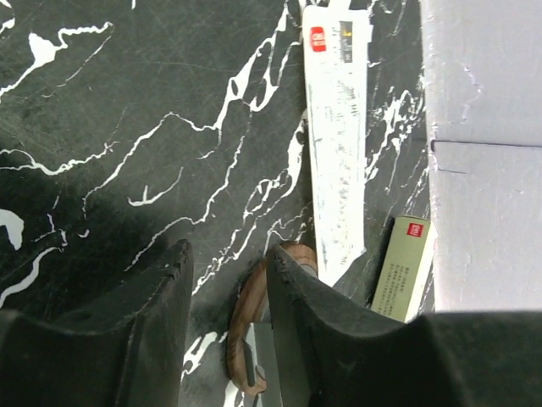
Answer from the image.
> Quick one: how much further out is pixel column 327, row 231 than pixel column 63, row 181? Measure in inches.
5.6 inches
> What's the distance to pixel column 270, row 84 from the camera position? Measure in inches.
7.2 inches
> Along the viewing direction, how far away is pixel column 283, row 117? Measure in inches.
7.8 inches
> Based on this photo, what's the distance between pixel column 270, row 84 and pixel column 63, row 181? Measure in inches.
4.4 inches
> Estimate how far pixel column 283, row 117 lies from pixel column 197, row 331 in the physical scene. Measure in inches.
4.6 inches
